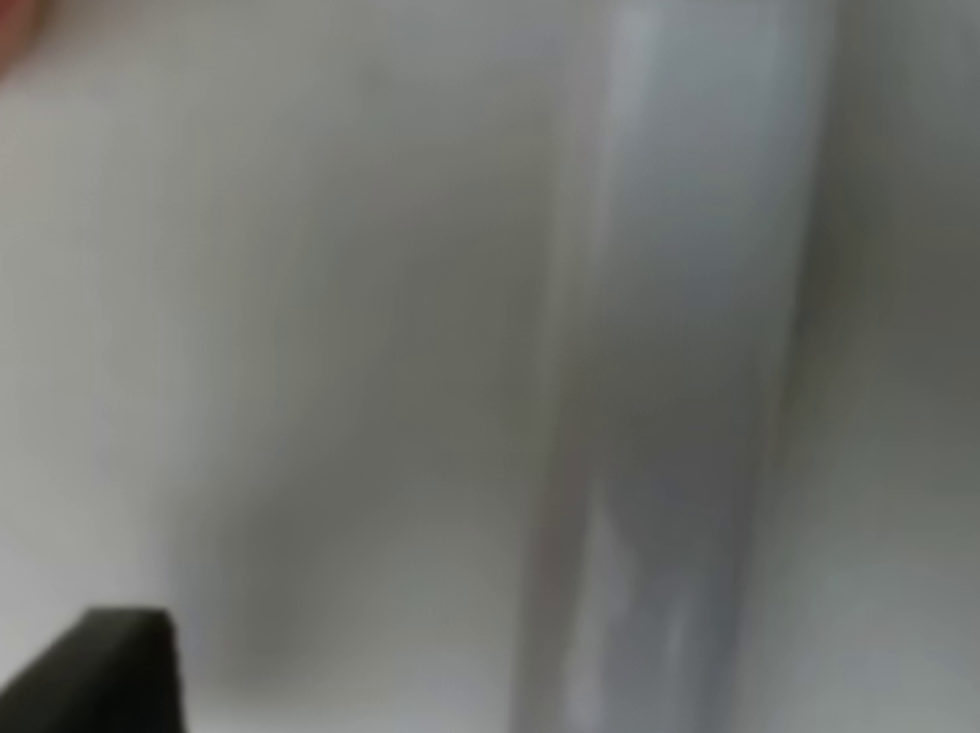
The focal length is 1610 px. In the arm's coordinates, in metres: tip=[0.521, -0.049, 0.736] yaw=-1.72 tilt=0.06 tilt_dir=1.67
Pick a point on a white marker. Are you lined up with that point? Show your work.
White marker: at (700, 292)
Where the gripper would land: (630, 612)
Gap right in the image ≈ 0.005 m
Gap up in the image ≈ 0.027 m
Image right, in the arm's axes = (cos(yaw), sin(yaw)) = (cos(-1.72), sin(-1.72)) = (-0.149, -0.989)
Image up, in the arm's axes = (-sin(yaw), cos(yaw)) = (0.989, -0.149)
Move = gap right × image right + gap up × image up = 0.005 × (-0.149, -0.989) + 0.027 × (0.989, -0.149) = (0.026, -0.009) m
New position = tip + move = (0.521, -0.049) + (0.026, -0.009) = (0.547, -0.058) m
Length of the move = √(0.026² + (-0.009)²) = 0.028 m
Lined up (within 0.02 m)? 0.028 ≥ 0.02, so no
